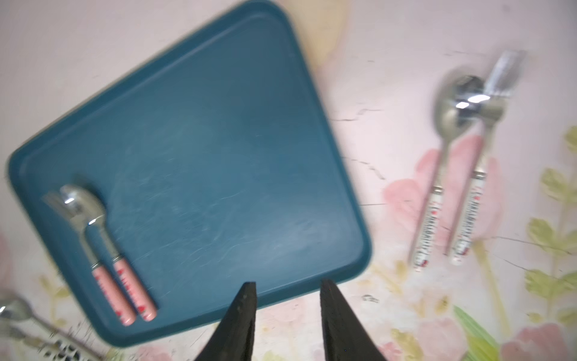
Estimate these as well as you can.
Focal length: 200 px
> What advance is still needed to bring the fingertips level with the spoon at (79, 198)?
0.134 m.
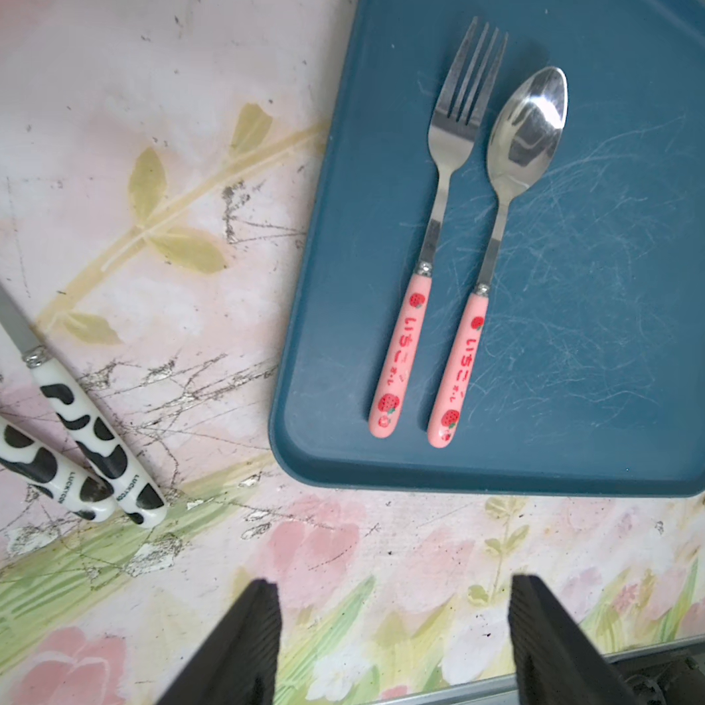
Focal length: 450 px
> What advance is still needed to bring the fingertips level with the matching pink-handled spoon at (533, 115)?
0.162 m.
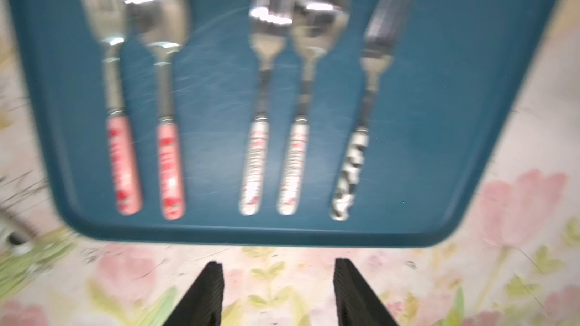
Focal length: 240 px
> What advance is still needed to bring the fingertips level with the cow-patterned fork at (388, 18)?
0.129 m.
